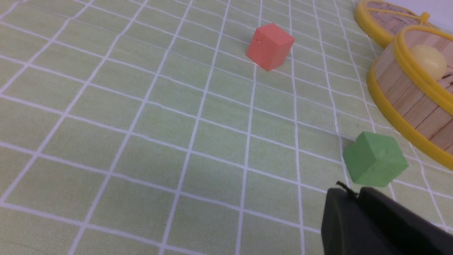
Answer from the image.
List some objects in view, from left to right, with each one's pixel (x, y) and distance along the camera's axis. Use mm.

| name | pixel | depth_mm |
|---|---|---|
| red cube | [270, 45] | 351 |
| green cube | [374, 159] | 270 |
| round wooden basket | [381, 20] | 553 |
| round wooden lid | [393, 18] | 558 |
| round wooden basket | [419, 107] | 350 |
| beige round object | [428, 57] | 399 |

